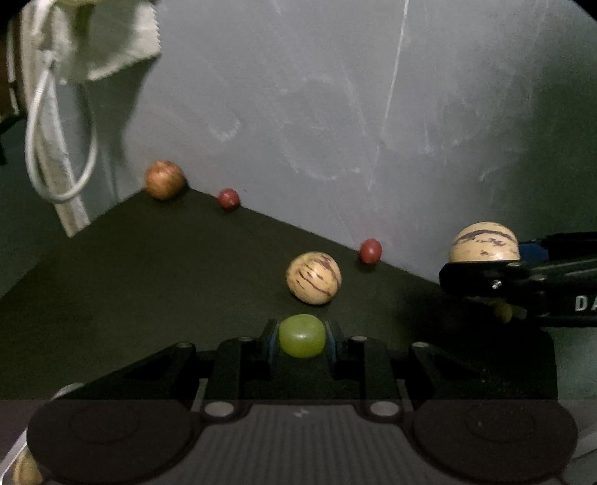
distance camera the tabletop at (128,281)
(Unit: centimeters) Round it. 28 centimeters
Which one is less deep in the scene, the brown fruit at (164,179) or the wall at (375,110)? The wall
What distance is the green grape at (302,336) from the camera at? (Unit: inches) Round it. 6 inches
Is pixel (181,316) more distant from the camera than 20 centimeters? Yes
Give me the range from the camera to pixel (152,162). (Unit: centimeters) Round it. 46 centimeters
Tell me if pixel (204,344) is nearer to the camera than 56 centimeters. Yes
